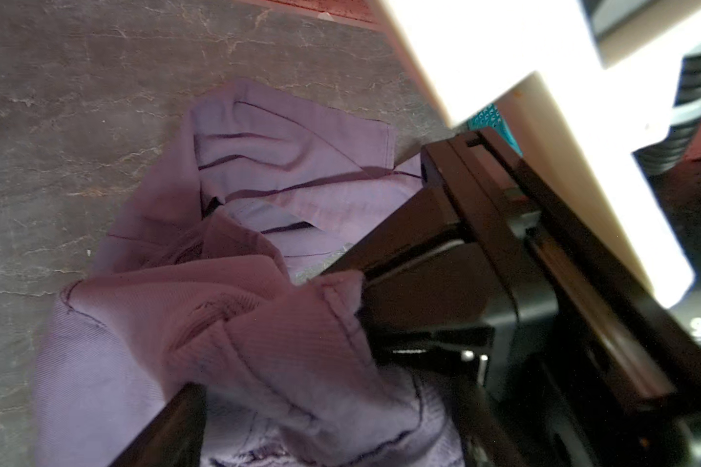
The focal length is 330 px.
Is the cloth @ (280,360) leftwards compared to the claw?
Yes
